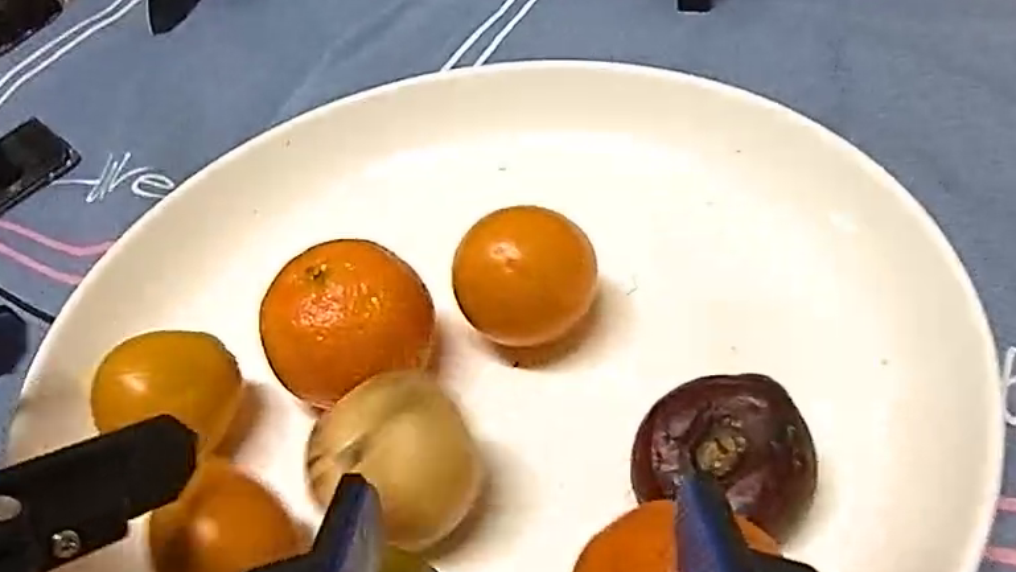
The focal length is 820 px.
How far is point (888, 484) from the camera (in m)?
0.168
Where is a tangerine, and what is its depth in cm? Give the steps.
Pixel: (344, 317)
Opposite edges: (265, 349), (423, 284)
Size in pixels = √((423 - 265)² + (349 - 284)²) = 171 px
True size ≈ 4.4 cm
Distance from the camera = focal length × true size / size in pixels = 820 × 4.4 / 171 = 21.1 cm
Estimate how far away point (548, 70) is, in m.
0.279
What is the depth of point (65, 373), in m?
0.207
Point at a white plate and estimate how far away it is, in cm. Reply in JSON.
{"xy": [747, 234], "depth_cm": 23.8}
